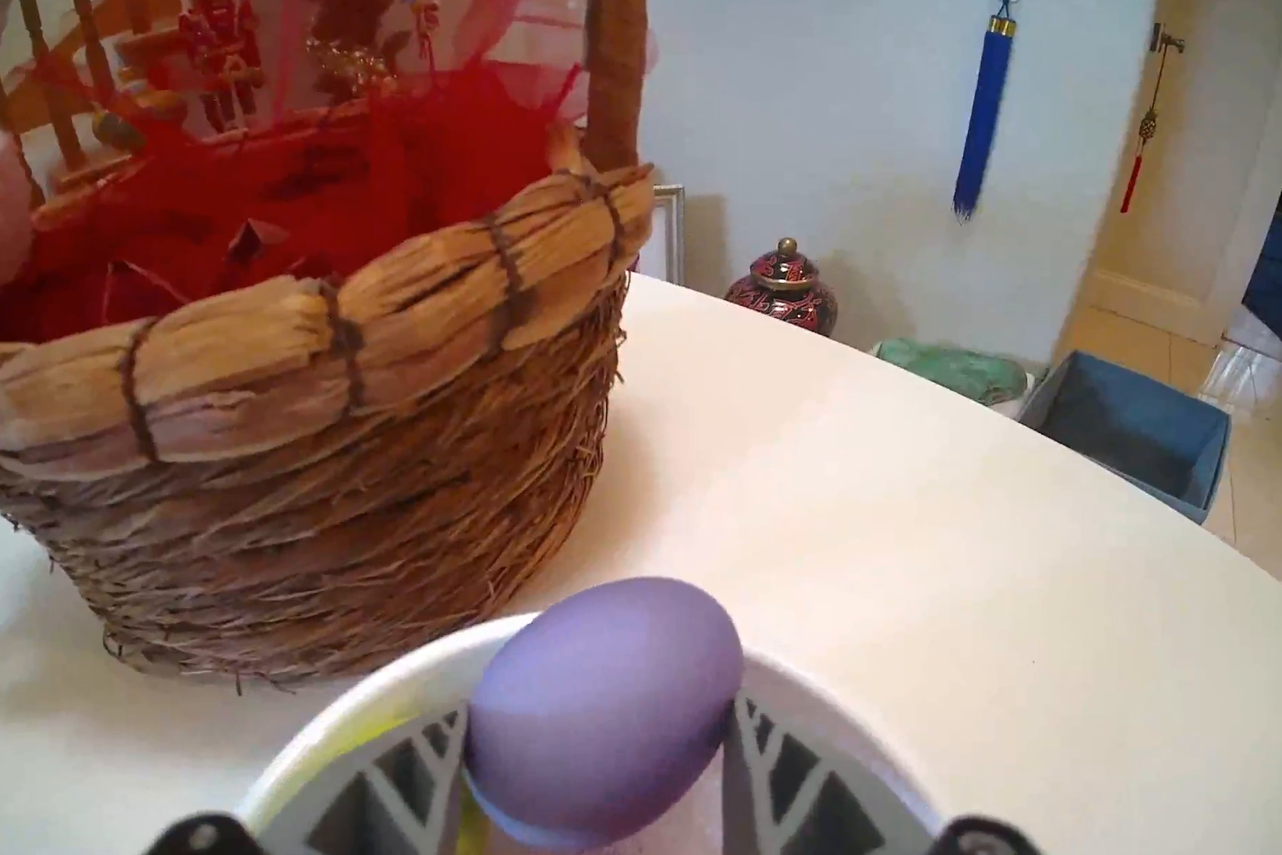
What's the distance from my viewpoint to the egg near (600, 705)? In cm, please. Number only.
11
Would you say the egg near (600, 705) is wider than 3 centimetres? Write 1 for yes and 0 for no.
1
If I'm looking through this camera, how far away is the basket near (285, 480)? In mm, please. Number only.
143
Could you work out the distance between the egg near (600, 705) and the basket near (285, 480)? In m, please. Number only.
0.09
